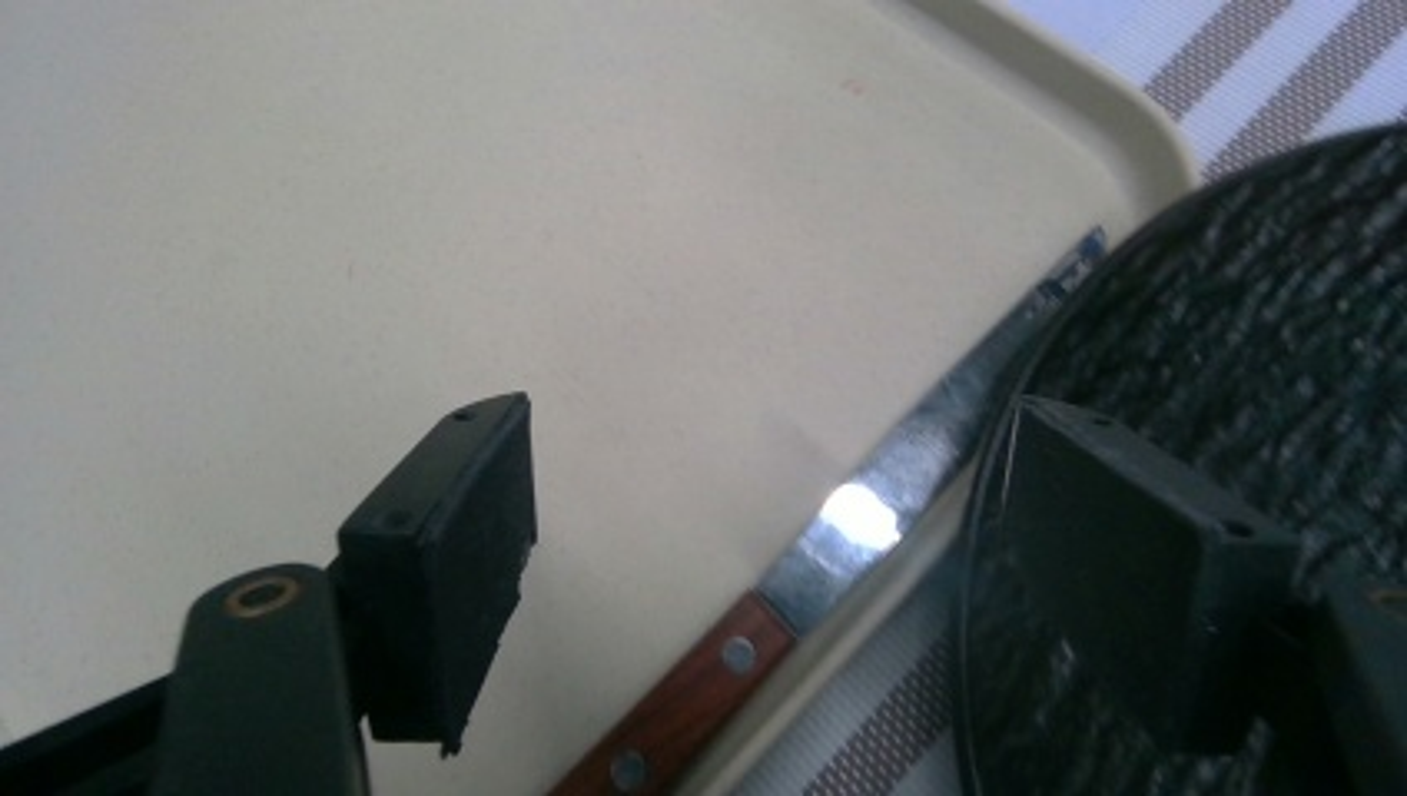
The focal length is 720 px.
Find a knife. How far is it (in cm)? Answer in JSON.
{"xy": [698, 681], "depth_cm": 12.8}
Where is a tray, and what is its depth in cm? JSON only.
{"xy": [333, 250], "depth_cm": 17.2}
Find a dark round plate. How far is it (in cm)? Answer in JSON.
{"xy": [1262, 363], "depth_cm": 13.3}
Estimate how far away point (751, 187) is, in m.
0.168
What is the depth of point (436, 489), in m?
0.074
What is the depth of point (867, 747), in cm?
13.4
